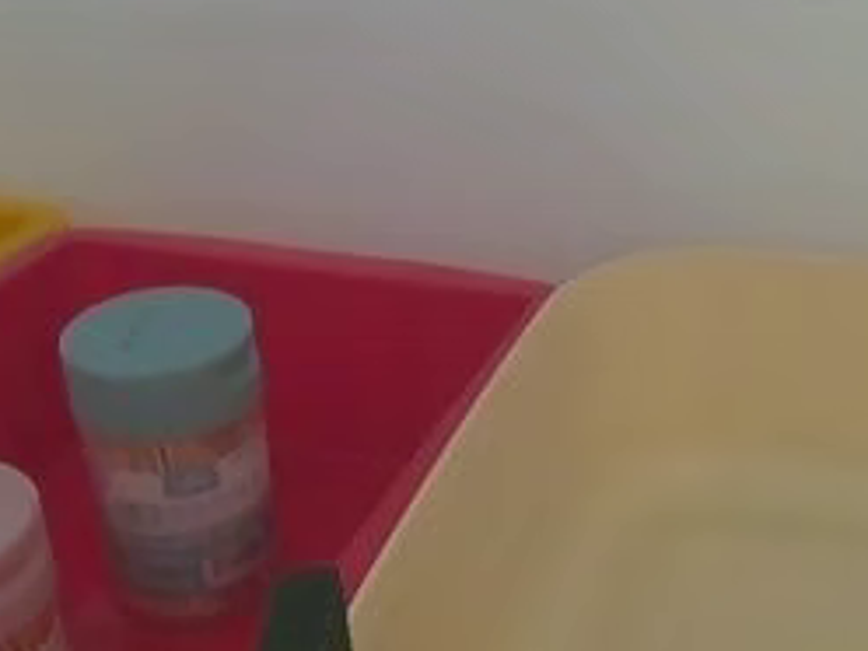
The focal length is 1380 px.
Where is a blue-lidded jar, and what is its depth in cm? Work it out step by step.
Location: (162, 362)
Edge pixels: (147, 293), (211, 615)
Apparent span = √((211 − 147)² + (615 − 293)²) = 328 px
Actual span ≈ 8.9 cm
Depth = focal length × actual span ÷ apparent span = 1380 × 8.9 ÷ 328 = 37.4 cm
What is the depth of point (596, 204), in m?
0.442
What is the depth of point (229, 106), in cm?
46.9
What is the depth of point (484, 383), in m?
0.358
